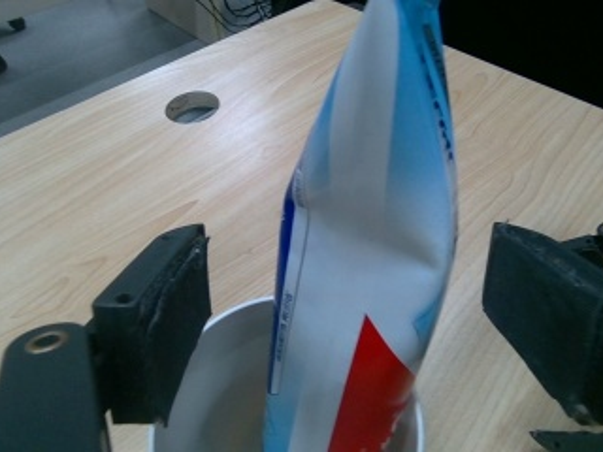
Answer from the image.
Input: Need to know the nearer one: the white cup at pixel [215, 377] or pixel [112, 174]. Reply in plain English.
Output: In the comparison between the white cup at pixel [215, 377] and pixel [112, 174], the closer to the camera is the white cup at pixel [215, 377].
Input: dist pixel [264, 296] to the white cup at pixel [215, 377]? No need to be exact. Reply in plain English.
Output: As the crow flies, pixel [264, 296] to the white cup at pixel [215, 377] is 11 cm.
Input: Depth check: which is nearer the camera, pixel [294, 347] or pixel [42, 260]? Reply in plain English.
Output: Pixel [294, 347] and pixel [42, 260] differ in depth, and the closer of them is pixel [294, 347].
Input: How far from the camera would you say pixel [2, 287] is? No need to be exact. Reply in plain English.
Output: Pixel [2, 287] sits 26 cm from the camera.
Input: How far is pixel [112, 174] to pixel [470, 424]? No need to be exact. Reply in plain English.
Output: From pixel [112, 174] to pixel [470, 424] it is 30 cm.
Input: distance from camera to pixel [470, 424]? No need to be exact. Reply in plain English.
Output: Measured from the camera, pixel [470, 424] is 20 cm away.
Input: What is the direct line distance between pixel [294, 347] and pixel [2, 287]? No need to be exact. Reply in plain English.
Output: The distance separating pixel [294, 347] and pixel [2, 287] is roughly 24 cm.
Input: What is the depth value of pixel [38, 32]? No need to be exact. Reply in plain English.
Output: The camera is separated from pixel [38, 32] by 179 cm.
